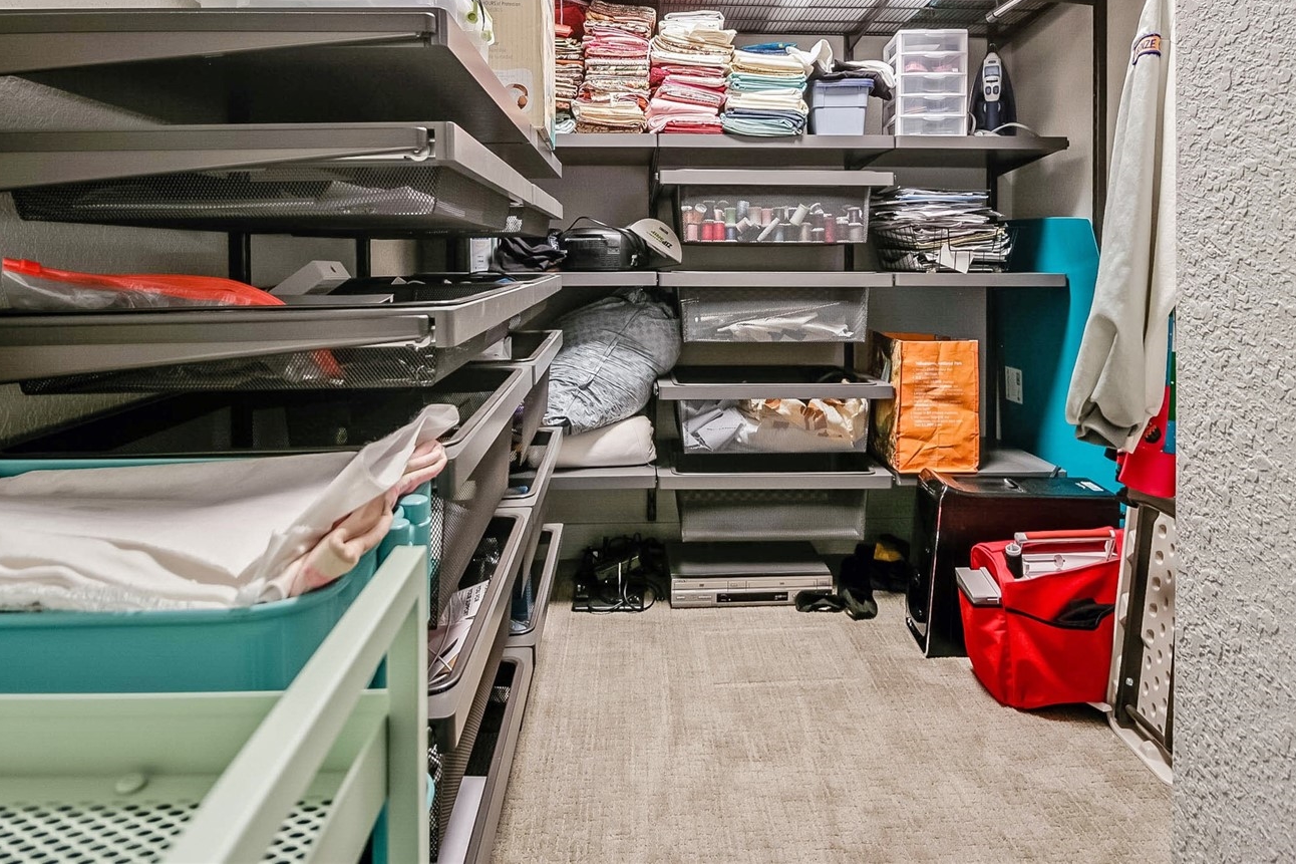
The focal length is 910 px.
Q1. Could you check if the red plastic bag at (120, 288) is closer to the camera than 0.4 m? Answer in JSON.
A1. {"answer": false}

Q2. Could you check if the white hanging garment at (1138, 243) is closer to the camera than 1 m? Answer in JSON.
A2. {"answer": false}

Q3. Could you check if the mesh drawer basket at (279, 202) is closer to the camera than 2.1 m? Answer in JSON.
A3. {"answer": true}

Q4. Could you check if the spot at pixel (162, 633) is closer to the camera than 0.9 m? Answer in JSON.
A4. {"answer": true}

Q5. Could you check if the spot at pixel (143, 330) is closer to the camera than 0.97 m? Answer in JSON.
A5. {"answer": true}

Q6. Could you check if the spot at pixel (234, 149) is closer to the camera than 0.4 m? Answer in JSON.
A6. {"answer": false}

